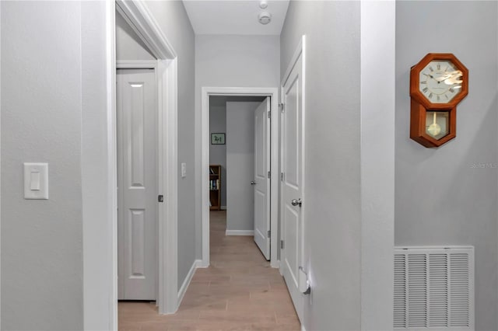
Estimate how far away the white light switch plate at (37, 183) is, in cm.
103.6
